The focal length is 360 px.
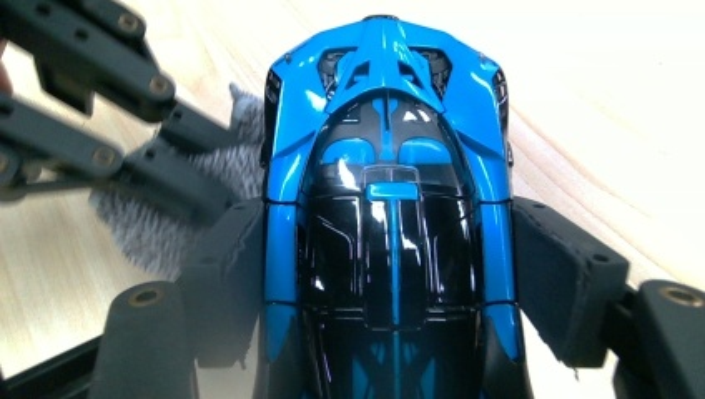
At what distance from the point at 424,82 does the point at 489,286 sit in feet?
0.17

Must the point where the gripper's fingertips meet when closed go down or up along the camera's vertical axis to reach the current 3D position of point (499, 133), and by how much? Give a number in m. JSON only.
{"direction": "up", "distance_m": 0.024}

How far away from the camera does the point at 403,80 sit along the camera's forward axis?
0.09m

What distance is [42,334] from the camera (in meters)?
0.17

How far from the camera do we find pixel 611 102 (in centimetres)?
19.2

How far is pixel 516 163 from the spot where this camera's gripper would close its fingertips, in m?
0.11

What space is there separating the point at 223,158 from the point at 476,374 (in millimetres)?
98

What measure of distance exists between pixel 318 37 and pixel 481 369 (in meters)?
0.09

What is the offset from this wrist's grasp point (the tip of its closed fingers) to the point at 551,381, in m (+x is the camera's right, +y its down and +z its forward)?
(0.072, 0.065, 0.032)

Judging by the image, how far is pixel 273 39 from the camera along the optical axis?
0.23 metres

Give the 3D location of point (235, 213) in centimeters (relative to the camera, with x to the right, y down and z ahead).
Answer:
(-2.6, 0.3, 8.1)

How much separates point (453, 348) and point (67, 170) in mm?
109

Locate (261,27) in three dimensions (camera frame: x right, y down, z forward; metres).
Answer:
(-0.059, -0.115, 0.238)

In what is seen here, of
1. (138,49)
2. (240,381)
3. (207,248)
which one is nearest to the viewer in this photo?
(207,248)

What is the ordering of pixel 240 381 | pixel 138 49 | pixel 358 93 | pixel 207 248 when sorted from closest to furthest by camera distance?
1. pixel 207 248
2. pixel 358 93
3. pixel 138 49
4. pixel 240 381

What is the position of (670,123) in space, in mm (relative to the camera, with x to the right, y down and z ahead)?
(164, -39, 183)

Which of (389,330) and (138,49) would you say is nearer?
(389,330)

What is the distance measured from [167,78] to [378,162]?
82 millimetres

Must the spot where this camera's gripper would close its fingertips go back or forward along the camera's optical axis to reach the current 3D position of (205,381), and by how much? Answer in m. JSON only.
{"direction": "forward", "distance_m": 0.044}

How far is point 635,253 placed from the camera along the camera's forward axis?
0.528 ft

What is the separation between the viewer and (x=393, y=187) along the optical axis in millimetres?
80

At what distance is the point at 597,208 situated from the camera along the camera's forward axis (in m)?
0.17

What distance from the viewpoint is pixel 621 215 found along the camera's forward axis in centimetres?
16.8

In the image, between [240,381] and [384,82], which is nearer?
[384,82]

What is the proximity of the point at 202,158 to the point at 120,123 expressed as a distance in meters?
0.14

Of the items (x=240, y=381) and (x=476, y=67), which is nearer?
(x=476, y=67)

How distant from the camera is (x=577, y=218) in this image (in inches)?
6.67
